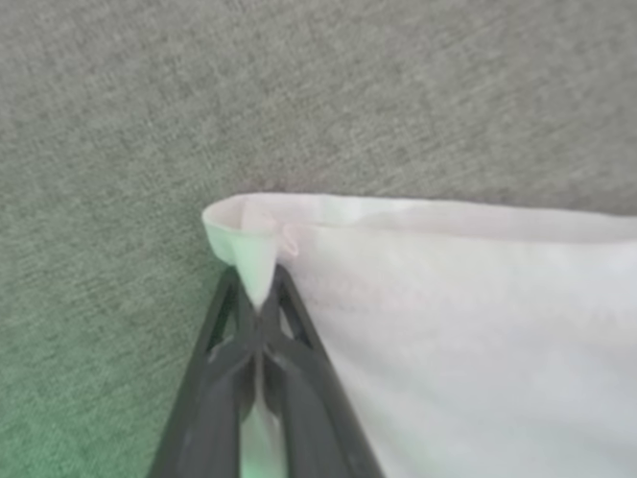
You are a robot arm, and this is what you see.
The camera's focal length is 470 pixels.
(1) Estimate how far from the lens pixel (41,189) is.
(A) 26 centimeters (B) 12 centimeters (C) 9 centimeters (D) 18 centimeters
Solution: (C) 9 centimeters
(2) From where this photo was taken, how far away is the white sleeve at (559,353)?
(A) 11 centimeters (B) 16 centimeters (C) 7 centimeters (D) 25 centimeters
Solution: (A) 11 centimeters
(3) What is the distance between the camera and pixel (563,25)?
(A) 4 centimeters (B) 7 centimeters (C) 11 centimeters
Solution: (C) 11 centimeters
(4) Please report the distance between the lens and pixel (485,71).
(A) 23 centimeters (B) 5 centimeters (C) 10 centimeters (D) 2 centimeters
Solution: (C) 10 centimeters
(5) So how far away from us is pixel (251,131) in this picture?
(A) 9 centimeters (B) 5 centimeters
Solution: (A) 9 centimeters
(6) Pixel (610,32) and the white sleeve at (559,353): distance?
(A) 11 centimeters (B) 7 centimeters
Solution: (B) 7 centimeters
